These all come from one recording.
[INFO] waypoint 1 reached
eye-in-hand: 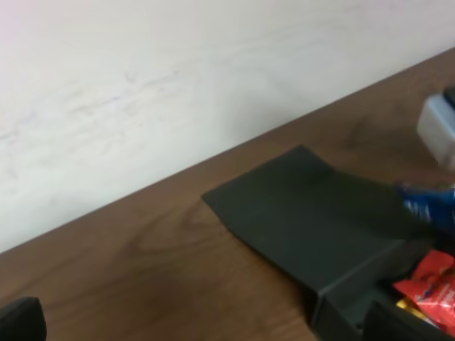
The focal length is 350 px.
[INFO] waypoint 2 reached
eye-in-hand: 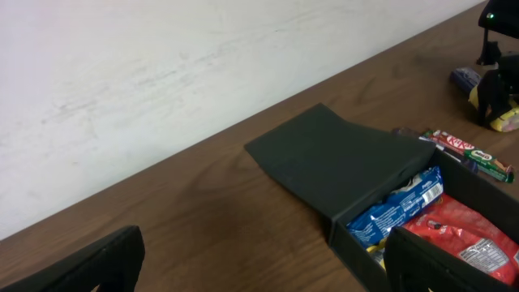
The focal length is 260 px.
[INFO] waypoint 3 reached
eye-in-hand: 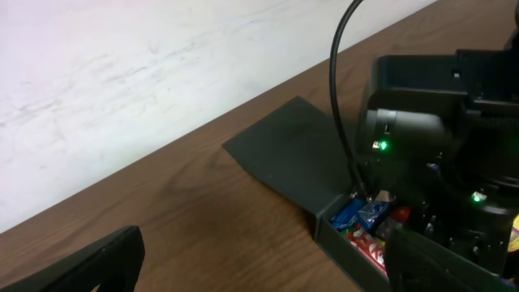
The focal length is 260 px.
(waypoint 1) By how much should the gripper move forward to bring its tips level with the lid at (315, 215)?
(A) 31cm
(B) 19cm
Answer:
(A) 31cm
